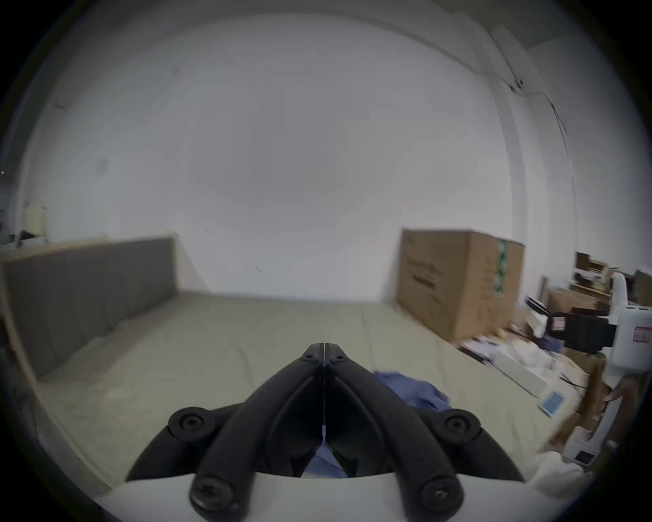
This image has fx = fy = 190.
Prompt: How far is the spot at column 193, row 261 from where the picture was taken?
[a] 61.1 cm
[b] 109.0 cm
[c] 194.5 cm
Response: [b] 109.0 cm

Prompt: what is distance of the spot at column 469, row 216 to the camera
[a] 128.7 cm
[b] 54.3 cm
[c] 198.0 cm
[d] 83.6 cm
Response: [a] 128.7 cm

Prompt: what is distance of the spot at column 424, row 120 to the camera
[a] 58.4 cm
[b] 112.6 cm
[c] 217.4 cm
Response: [b] 112.6 cm

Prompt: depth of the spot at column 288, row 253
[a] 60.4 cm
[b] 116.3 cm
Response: [b] 116.3 cm

